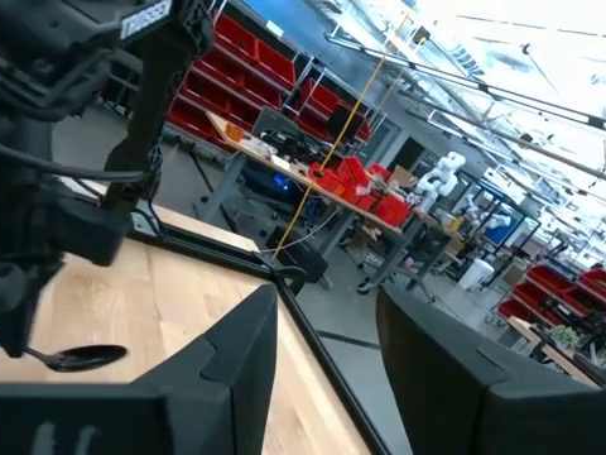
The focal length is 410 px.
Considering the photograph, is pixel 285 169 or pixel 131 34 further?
pixel 285 169

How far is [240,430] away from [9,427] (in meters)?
0.036

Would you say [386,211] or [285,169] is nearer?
[285,169]

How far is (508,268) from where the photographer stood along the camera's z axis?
501.8 centimetres

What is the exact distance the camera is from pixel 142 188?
68.9 centimetres

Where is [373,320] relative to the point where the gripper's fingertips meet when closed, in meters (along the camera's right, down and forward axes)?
(0.594, 0.781, 3.433)

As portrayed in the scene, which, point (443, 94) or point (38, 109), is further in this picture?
point (443, 94)

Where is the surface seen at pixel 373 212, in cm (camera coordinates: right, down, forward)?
(57.4, -11.9, 340.3)

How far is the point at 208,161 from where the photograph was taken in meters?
4.975

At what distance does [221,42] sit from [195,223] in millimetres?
3947

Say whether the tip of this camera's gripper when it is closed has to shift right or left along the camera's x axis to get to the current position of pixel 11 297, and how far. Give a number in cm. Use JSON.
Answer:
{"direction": "left", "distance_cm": 18.6}

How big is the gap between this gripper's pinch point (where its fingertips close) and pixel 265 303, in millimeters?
24

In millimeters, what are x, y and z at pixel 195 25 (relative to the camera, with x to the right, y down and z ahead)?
(-132, -245, 489)

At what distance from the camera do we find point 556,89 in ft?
15.637

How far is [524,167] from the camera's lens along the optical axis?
5260 mm

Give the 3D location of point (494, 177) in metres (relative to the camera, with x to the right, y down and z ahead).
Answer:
(2.466, -0.644, 5.368)

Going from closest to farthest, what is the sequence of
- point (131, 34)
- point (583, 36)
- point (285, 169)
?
1. point (131, 34)
2. point (285, 169)
3. point (583, 36)

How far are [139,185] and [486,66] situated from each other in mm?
5490

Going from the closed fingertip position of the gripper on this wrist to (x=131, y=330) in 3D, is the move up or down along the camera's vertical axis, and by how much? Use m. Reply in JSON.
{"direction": "down", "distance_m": 0.116}

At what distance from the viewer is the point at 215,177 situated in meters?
4.509

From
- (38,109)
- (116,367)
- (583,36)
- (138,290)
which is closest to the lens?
(38,109)

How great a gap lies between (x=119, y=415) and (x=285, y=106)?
16.605ft

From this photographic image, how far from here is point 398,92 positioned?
18.552 ft

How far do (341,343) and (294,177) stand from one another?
1.207 metres

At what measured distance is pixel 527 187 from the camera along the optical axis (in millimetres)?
5203

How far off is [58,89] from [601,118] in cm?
554.1

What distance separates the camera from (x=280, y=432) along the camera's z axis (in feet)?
1.717
